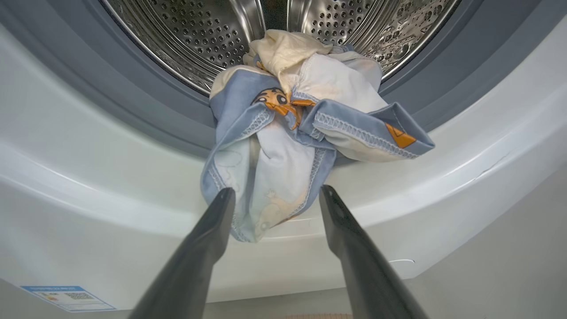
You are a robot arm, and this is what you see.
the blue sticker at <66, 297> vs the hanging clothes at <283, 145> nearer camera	hanging clothes
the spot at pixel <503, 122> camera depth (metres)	0.184
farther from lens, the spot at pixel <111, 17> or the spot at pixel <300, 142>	spot at pixel <111, 17>
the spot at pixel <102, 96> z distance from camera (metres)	0.129
